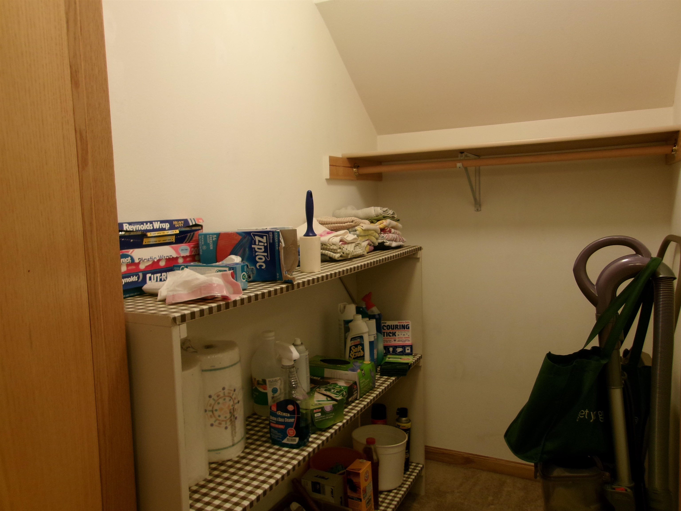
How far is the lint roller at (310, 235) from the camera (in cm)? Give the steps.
Opposite edges: (309, 190), (309, 272)
Real size ≈ 23.4 cm
Size in the image = 272 - 190 = 82 px
Focal length ≈ 530 px
Distance = focal length * real size / size in the image = 530 * 23.4 / 82 = 151.2 cm
